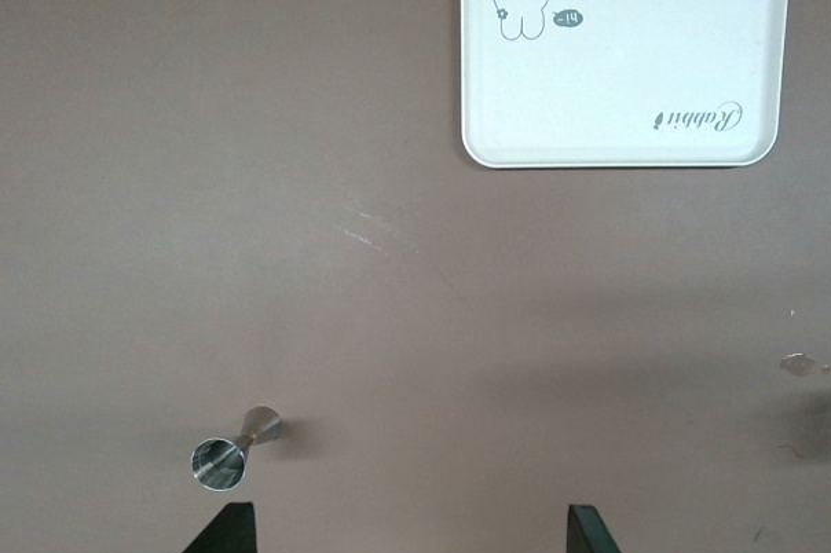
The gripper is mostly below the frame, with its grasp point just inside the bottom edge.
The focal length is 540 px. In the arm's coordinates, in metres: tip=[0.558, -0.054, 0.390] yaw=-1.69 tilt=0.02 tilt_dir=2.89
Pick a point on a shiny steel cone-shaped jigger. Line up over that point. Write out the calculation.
Shiny steel cone-shaped jigger: at (218, 461)
Where the gripper would land: (436, 355)
Error right in the picture ≈ -0.196 m
Error up in the picture ≈ -0.079 m
Picture right, in the arm's axes = (cos(yaw), sin(yaw)) = (cos(-1.69), sin(-1.69)) = (-0.119, -0.993)
Picture up, in the arm's axes = (-sin(yaw), cos(yaw)) = (0.993, -0.119)
Move = error right × picture right + error up × picture up = -0.196 × (-0.119, -0.993) + (-0.079) × (0.993, -0.119) = (-0.055, 0.204) m
Target = tip + move = (0.558, -0.054) + (-0.055, 0.204) = (0.503, 0.150) m
Length of the move = √((-0.055)² + 0.204²) = 0.211 m
Already lined up (within 0.02 m)? 0.211 ≥ 0.02, so no
